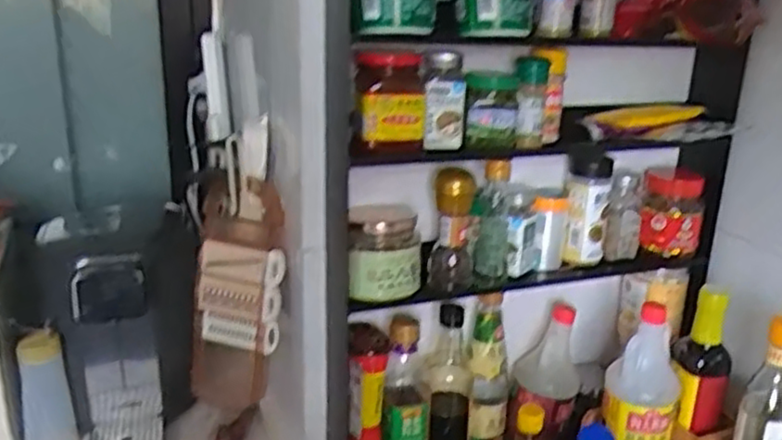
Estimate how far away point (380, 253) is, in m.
0.75
